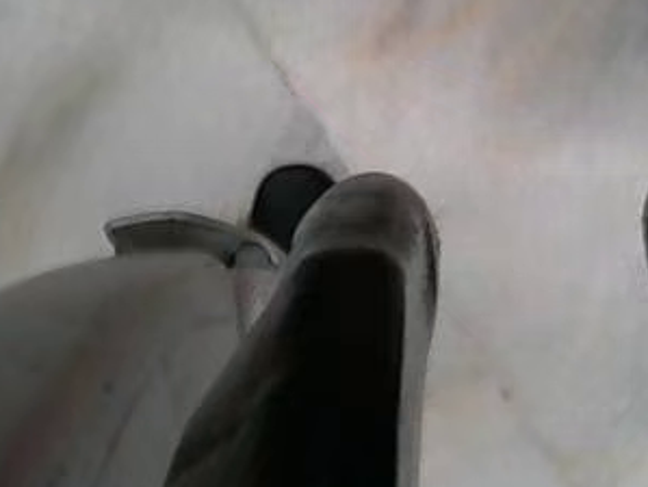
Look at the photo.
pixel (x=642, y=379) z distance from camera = 61.3 centimetres.
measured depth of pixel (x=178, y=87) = 63.2 centimetres.
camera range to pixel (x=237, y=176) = 63.3 centimetres.
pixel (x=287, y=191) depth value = 62.3 centimetres.
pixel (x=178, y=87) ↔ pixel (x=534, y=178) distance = 25.9 centimetres.
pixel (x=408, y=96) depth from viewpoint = 61.5 centimetres.
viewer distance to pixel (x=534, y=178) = 61.0 centimetres.
